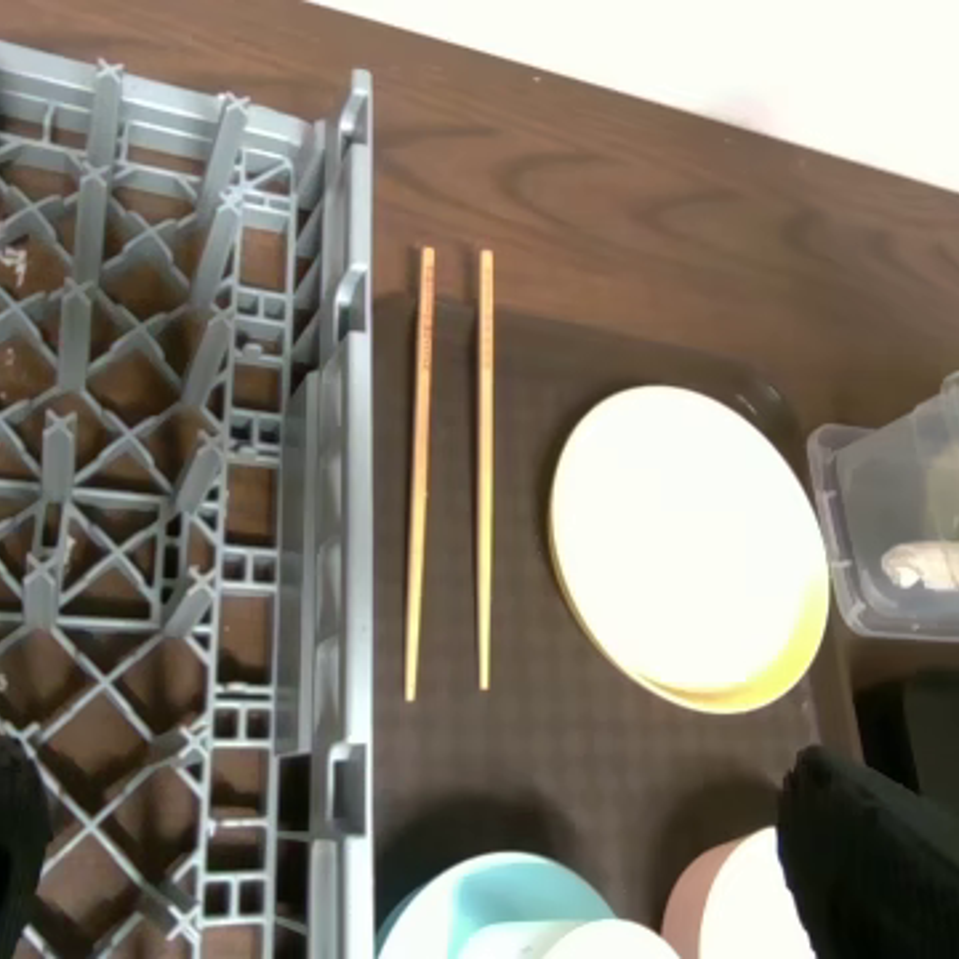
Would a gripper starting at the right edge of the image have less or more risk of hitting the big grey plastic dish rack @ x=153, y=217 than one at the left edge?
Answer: less
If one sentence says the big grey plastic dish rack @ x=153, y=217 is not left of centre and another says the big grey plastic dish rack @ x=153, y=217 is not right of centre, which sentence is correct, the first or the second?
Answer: the second
